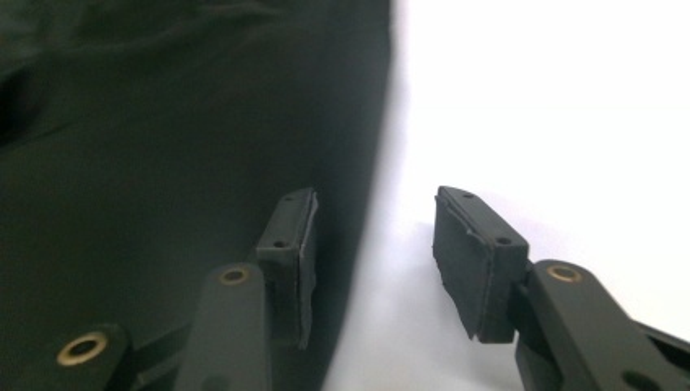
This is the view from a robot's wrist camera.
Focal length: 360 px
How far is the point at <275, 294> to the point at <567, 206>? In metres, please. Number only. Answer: 0.124
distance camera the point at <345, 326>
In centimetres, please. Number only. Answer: 12.0
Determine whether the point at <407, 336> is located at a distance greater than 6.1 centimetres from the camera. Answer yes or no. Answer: Yes.
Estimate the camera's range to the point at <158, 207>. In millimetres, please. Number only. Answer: 153
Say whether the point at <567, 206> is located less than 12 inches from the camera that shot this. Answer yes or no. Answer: Yes.
